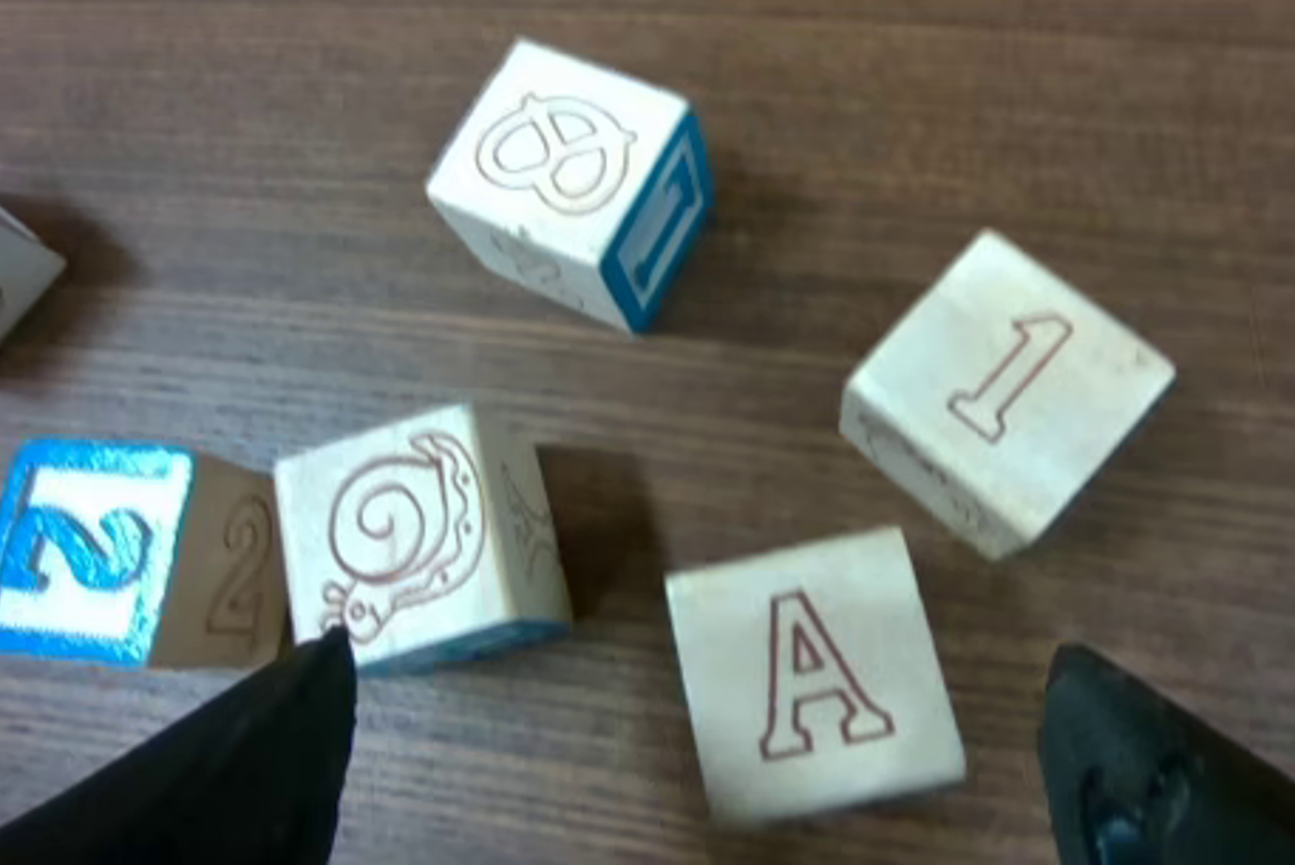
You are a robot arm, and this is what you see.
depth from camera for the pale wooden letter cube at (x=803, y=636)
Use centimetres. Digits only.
11.1
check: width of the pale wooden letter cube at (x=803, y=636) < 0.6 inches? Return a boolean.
false
